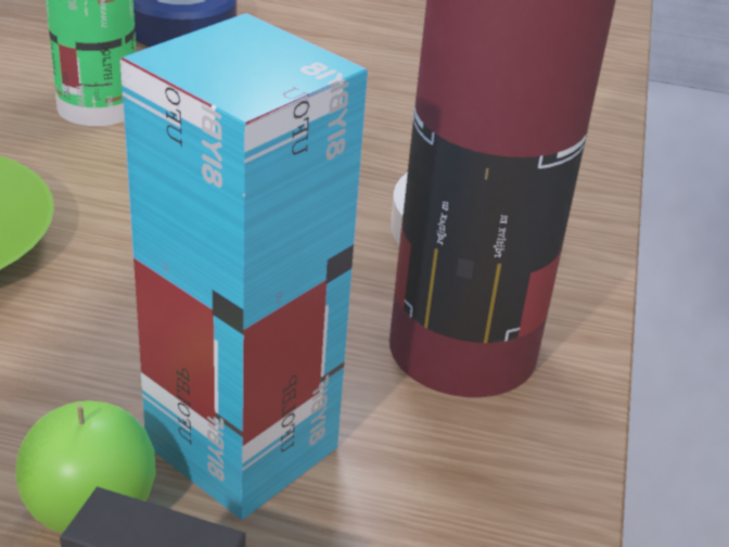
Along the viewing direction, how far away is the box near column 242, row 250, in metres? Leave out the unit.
0.437

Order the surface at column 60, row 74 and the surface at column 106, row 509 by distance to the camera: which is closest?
surface at column 106, row 509

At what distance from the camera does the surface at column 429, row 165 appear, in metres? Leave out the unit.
0.545

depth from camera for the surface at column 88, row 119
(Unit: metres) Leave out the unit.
0.818

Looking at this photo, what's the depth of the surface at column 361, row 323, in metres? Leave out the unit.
0.658

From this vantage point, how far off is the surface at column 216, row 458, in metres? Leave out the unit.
0.522

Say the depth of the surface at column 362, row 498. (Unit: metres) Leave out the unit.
0.548

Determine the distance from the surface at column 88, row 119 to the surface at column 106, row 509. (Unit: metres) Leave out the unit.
0.464

